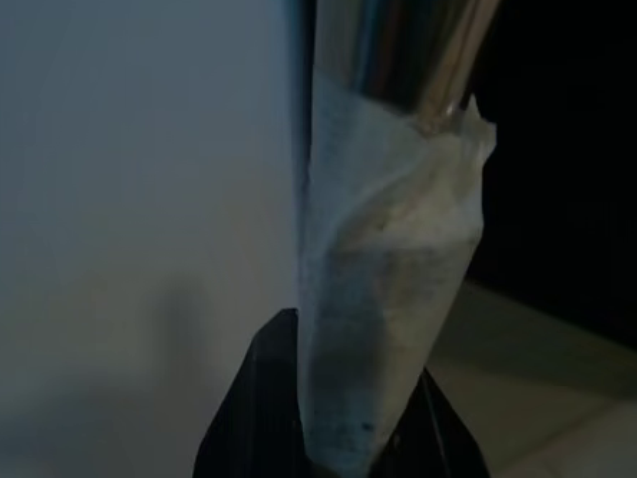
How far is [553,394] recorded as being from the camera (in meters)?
0.959

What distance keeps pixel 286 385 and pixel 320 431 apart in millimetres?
11

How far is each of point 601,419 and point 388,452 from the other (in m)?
1.001

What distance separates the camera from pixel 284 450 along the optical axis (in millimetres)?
68

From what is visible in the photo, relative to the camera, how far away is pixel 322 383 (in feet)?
0.204

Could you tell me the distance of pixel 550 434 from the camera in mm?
902

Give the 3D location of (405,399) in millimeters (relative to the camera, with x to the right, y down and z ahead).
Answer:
(9, 18, 64)

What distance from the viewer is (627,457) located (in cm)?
88.7

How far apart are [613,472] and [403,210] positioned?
3.199 ft

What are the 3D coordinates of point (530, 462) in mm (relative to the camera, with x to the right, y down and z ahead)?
(316, 335, 871)

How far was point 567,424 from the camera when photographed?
91.7 cm

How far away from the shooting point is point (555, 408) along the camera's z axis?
0.940 metres

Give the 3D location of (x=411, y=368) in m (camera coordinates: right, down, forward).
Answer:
(0.010, 0.014, 0.061)

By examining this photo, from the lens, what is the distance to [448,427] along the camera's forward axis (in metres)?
0.071

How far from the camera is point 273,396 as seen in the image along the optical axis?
0.240 feet
